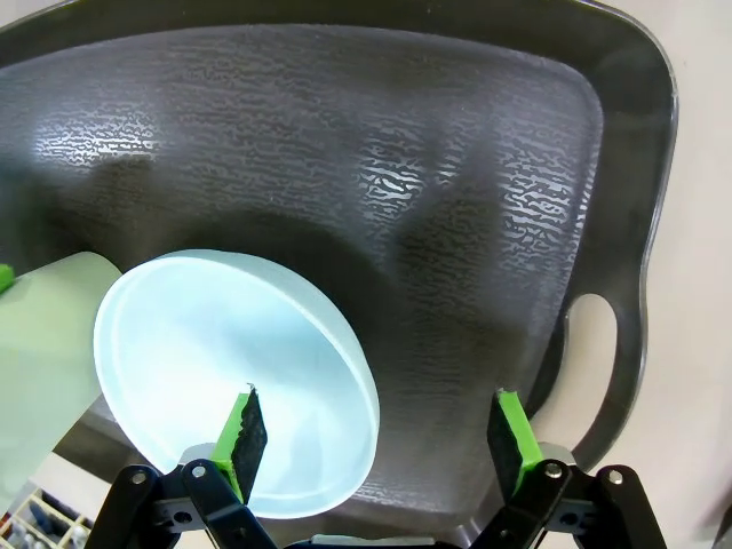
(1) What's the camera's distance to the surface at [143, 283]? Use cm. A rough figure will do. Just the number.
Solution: 14
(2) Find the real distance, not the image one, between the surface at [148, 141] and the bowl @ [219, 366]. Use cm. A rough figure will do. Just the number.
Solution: 11
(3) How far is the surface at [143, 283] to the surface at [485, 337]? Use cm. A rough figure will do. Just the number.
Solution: 13
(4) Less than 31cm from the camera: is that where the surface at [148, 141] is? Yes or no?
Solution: Yes
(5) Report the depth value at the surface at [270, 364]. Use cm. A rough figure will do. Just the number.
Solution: 16
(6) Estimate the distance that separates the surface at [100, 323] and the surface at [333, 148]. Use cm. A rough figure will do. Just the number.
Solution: 11
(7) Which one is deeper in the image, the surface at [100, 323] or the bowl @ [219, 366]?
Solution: bowl @ [219, 366]
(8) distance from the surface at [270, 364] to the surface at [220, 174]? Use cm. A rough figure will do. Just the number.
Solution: 8
